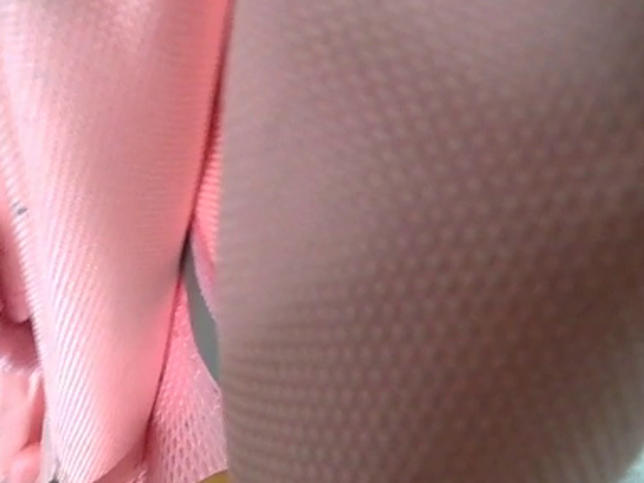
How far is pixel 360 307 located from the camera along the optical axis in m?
0.054

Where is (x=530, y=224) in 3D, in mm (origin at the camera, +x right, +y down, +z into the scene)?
(16, -1, 52)

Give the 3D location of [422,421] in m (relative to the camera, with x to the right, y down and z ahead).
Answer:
(0.008, 0.014, 0.052)

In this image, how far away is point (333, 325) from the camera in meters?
0.054

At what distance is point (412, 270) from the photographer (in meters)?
0.053

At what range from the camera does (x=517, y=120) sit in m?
0.053

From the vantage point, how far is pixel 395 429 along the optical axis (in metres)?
0.052

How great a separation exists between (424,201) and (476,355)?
0.013 meters

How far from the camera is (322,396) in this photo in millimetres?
54

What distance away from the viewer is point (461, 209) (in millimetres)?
53

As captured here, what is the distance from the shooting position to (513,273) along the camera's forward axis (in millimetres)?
52

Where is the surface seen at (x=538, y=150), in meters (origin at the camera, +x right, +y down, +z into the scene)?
(0.017, -0.007, 0.052)

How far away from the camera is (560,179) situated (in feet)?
0.171
